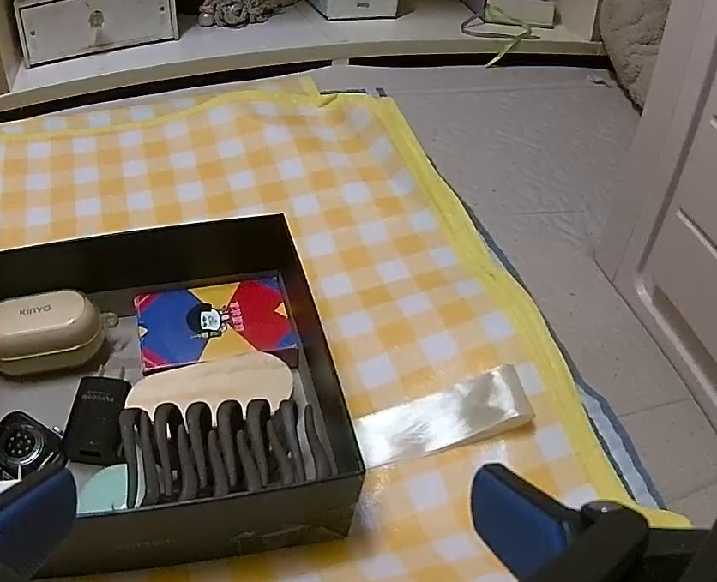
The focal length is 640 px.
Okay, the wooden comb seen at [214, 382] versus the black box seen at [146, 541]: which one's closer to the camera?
The black box
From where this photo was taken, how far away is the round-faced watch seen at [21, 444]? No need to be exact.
Around 30 centimeters
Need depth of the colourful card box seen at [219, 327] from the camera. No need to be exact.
Around 37 centimeters
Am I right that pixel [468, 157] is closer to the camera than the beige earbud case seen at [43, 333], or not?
No
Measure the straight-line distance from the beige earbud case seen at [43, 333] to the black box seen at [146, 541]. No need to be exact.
Around 14 centimeters
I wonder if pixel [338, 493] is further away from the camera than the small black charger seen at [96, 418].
No
